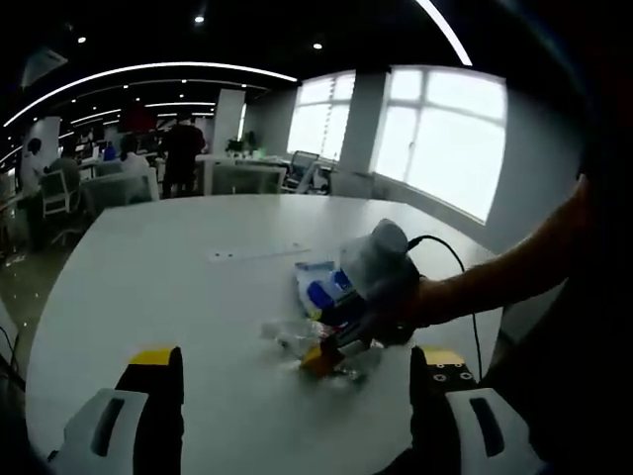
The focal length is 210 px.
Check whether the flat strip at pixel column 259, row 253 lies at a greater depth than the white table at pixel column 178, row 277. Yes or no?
yes
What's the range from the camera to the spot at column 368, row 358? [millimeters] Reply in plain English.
The distance from the camera to the spot at column 368, row 358 is 283 mm.
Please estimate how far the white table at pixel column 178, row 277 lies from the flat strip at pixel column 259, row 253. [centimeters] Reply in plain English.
The white table at pixel column 178, row 277 and the flat strip at pixel column 259, row 253 sit about 20.1 cm from each other.
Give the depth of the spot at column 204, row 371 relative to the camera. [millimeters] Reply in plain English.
Relative to the camera, the spot at column 204, row 371 sits at a depth of 226 mm.
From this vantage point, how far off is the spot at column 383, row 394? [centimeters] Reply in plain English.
The range from the camera to the spot at column 383, row 394 is 22.8 cm.
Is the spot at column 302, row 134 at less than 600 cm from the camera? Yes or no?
yes
